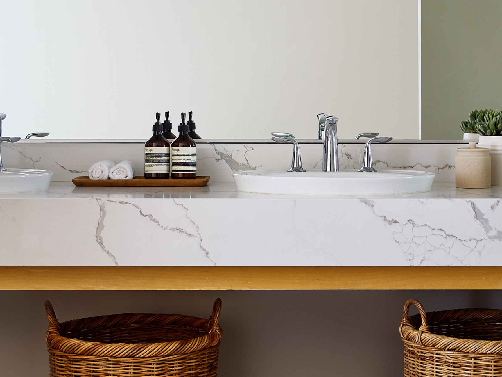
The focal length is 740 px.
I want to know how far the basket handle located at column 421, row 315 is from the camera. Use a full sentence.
The basket handle located at column 421, row 315 is at a depth of 206.8 cm.
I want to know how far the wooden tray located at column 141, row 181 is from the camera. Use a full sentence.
The wooden tray located at column 141, row 181 is at a depth of 225.8 cm.
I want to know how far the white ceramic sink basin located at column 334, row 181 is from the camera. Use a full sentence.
The white ceramic sink basin located at column 334, row 181 is at a depth of 188.9 cm.
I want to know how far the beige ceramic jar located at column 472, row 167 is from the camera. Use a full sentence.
The beige ceramic jar located at column 472, row 167 is at a depth of 219.2 cm.
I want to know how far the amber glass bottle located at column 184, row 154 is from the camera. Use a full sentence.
The amber glass bottle located at column 184, row 154 is at a depth of 228.8 cm.
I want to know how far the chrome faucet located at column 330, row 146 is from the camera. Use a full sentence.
The chrome faucet located at column 330, row 146 is at a depth of 229.8 cm.
